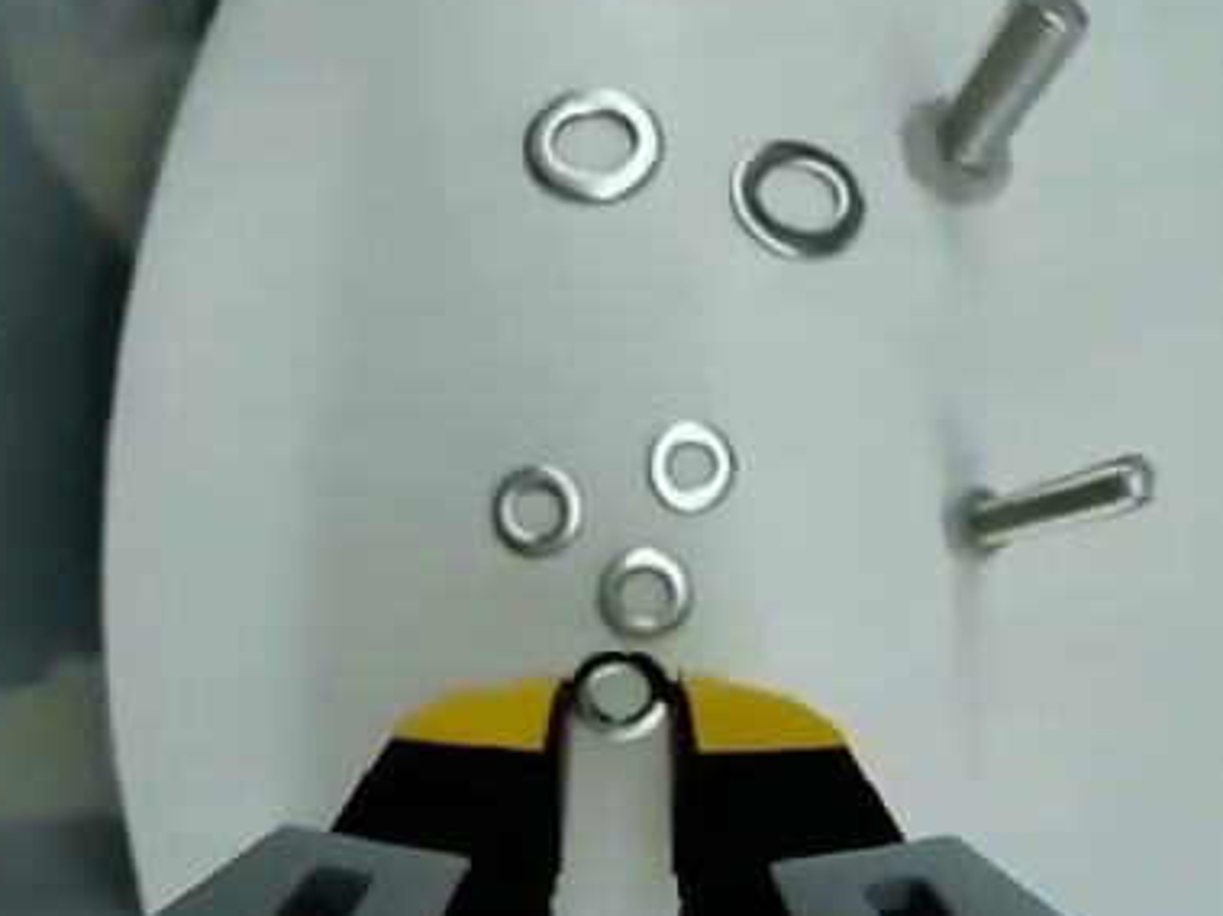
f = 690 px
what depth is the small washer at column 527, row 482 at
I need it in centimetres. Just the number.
15.0

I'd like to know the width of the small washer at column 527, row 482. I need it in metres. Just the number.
0.019

